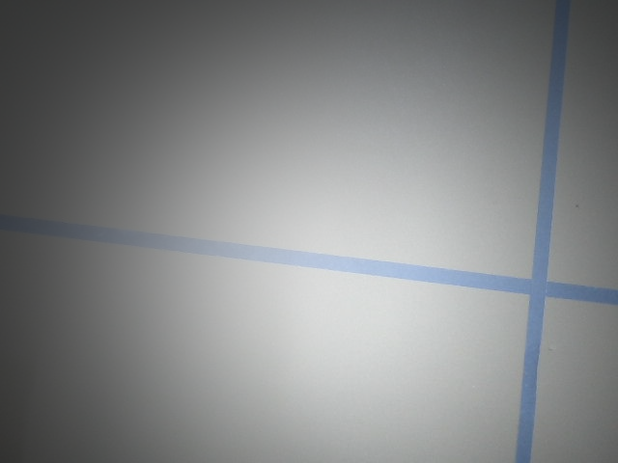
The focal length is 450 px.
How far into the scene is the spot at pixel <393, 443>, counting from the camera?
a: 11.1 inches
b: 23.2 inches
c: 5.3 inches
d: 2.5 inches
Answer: a
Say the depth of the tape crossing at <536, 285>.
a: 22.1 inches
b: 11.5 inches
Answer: b
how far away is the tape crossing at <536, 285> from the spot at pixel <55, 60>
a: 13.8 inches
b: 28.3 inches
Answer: a
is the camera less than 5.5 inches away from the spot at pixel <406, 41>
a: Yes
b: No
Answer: b
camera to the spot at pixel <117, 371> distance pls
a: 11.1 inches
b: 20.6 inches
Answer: a
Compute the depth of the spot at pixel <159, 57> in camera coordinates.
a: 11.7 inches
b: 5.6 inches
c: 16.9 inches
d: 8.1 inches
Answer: a
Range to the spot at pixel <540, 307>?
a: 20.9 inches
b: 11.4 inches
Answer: b
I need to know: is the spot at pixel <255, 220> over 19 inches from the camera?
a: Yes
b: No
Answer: b
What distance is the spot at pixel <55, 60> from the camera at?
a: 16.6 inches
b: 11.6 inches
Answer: b
